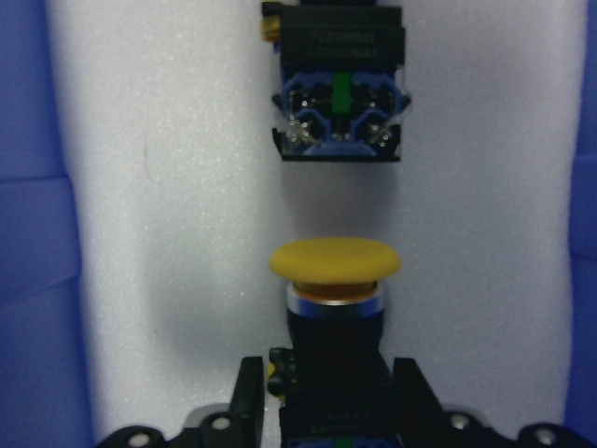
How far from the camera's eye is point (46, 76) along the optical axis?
0.14 m

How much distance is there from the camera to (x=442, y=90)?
0.14 meters

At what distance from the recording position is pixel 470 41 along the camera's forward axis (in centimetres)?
14.0

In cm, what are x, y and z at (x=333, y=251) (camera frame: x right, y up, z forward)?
(1.0, -0.8, 13.2)

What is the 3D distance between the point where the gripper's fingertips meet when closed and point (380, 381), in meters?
0.04

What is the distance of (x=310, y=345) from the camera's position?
12.6 centimetres

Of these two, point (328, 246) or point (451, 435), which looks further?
point (328, 246)

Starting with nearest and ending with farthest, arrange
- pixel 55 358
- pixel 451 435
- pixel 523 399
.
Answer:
1. pixel 451 435
2. pixel 55 358
3. pixel 523 399

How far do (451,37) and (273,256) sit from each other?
91 millimetres

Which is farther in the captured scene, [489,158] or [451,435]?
[489,158]

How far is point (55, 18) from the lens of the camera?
0.14 meters

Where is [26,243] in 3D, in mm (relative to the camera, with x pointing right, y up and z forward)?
(-76, -5, 120)

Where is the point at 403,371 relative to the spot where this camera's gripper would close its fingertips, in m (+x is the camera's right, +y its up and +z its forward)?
(0.019, 0.013, -0.029)

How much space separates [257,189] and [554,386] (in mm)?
130

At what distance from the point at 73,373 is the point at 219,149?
8.9 centimetres

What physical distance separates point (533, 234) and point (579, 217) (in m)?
0.01

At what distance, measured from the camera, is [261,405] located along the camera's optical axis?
12.6 cm

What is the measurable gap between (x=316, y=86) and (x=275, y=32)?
0.02 meters

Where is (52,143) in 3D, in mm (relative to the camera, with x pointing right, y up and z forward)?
(-79, 26, 137)

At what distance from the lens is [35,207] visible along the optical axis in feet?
0.41

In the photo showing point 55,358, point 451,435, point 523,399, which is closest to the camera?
point 451,435

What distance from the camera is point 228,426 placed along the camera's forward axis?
10.6 centimetres

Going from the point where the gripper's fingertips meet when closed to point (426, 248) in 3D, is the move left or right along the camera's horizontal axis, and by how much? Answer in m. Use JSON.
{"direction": "right", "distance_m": 0.031}

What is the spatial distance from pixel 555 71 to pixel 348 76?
3.07 inches

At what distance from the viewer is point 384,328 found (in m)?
0.15
